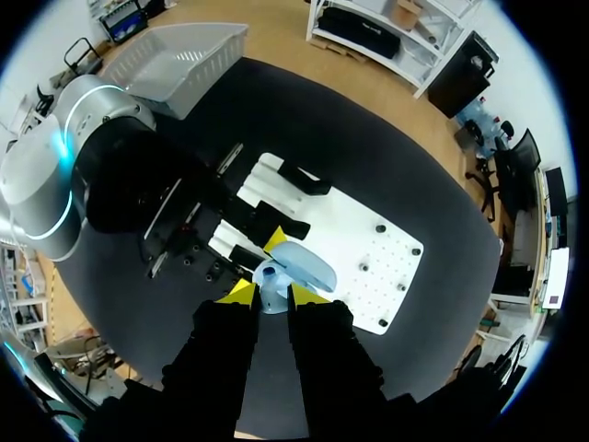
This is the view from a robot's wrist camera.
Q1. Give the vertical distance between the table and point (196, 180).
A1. 13 cm

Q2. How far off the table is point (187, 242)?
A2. 12 cm

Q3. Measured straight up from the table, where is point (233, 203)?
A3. 12 cm

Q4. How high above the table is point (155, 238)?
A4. 13 cm

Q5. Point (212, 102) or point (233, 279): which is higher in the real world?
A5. point (233, 279)

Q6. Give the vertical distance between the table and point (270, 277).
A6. 13 cm

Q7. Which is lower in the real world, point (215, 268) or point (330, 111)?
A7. point (330, 111)

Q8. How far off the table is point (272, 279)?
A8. 13 cm

